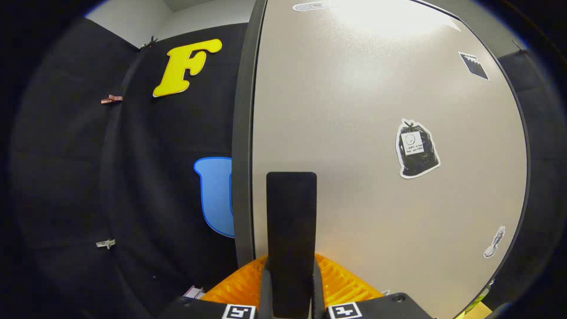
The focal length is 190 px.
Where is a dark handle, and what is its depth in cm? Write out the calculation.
Pixel: (292, 236)
Endpoints: (267, 245), (315, 245)
Apparent size = 315 - 267 = 48 px
Actual size: about 2.9 cm
Depth = focal length * actual size / apparent size = 190 * 2.9 / 48 = 11.5 cm
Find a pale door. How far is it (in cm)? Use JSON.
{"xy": [382, 148], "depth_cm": 14.0}
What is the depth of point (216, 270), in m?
0.545
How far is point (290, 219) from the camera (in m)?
0.110
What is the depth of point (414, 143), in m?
0.138
